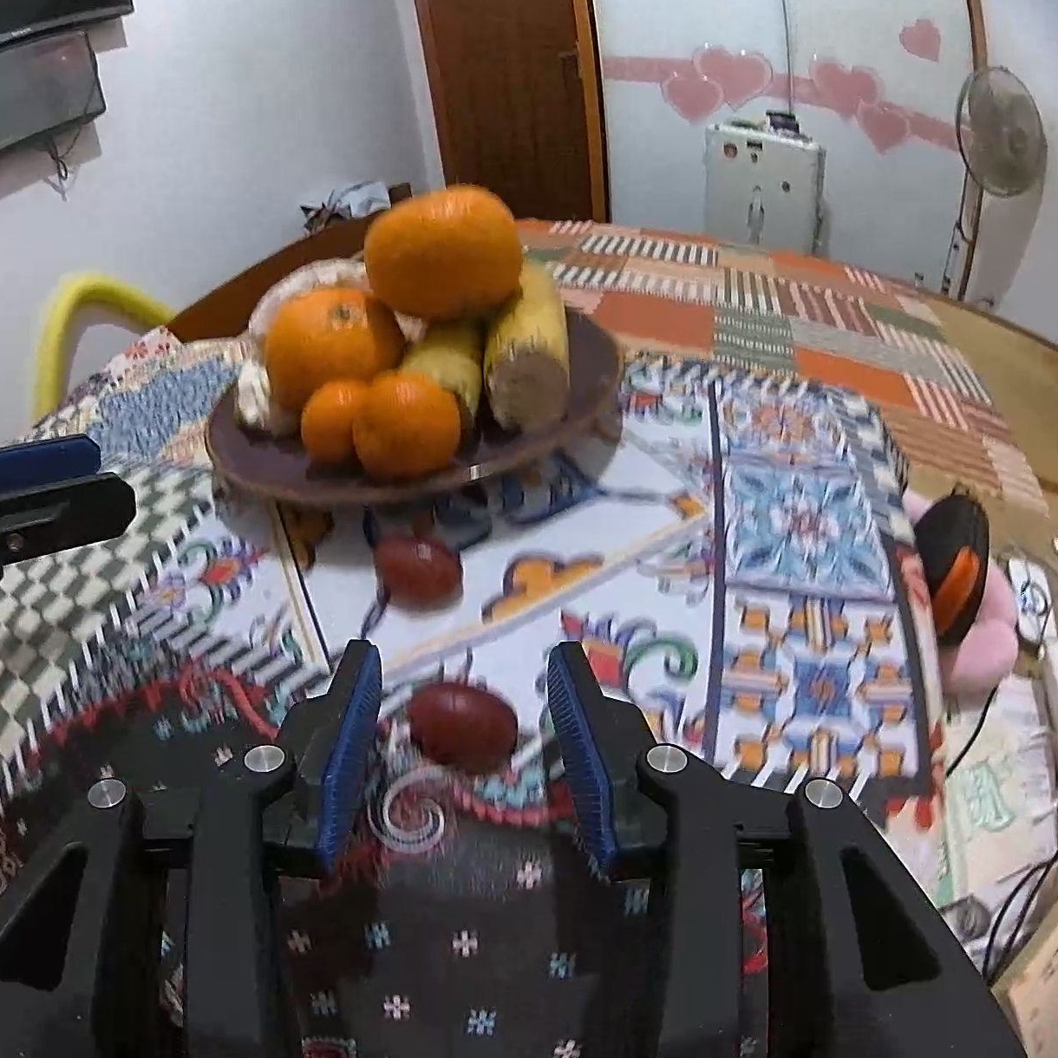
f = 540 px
The true width of the dark red fruit located at (x=420, y=567) is 27 millimeters.
Relative to the camera, the dark red fruit located at (x=420, y=567) sits at a depth of 160 millimeters.
